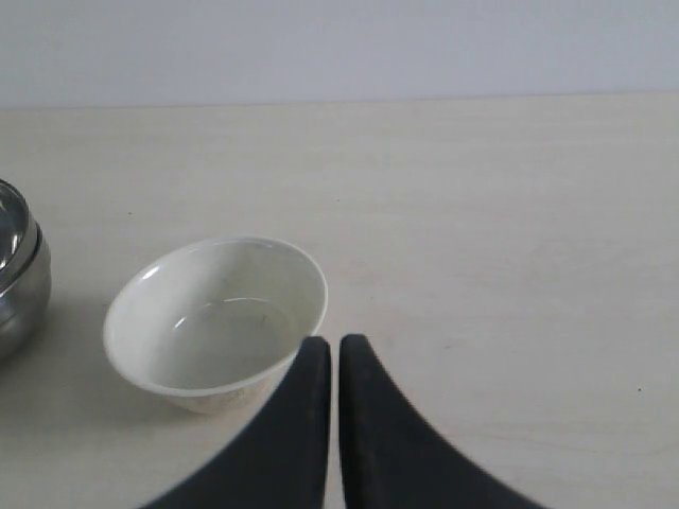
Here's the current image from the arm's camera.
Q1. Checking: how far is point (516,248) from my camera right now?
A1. 42.3 cm

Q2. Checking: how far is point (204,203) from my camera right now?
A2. 50.3 cm

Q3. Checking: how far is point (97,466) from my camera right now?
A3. 28.6 cm

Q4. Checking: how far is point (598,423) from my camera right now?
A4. 29.4 cm

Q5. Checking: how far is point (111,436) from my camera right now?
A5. 30.0 cm

